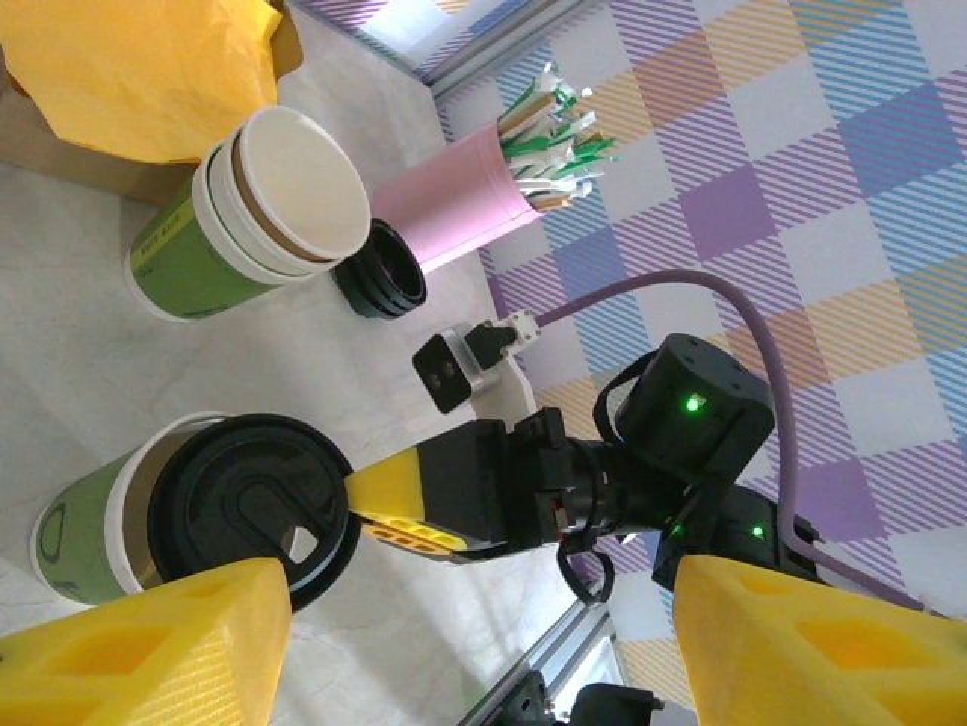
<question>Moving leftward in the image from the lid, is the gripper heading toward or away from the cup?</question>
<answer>toward</answer>
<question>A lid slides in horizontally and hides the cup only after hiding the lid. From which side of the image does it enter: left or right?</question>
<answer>right</answer>
